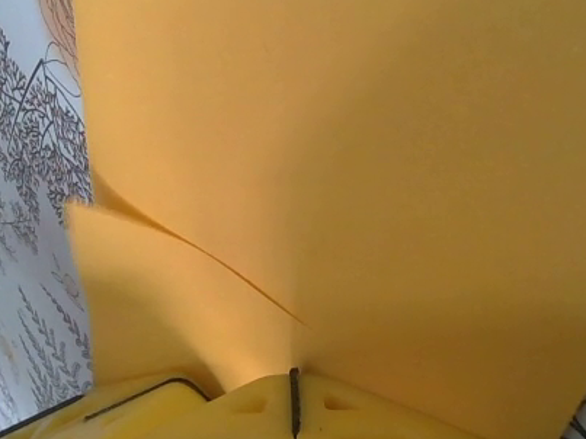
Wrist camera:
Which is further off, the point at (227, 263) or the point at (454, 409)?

the point at (227, 263)

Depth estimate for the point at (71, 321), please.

about 7 in

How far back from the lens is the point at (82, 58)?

about 4 in

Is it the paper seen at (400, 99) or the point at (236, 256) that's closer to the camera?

the paper seen at (400, 99)

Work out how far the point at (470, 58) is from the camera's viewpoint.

about 2 in

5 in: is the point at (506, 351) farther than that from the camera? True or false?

false

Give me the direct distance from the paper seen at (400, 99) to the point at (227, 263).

about 2 in

